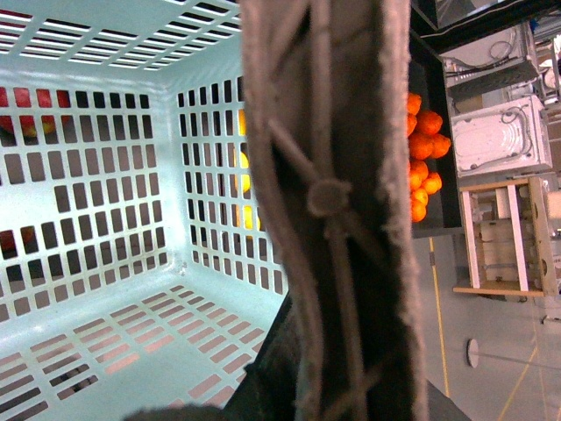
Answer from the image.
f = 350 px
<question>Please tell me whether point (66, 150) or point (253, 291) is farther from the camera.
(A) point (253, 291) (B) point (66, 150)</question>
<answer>A</answer>
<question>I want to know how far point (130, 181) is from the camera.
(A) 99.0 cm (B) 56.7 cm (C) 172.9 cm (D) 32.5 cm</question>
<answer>D</answer>
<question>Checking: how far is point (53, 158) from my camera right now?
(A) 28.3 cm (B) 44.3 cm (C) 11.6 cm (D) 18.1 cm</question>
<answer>A</answer>
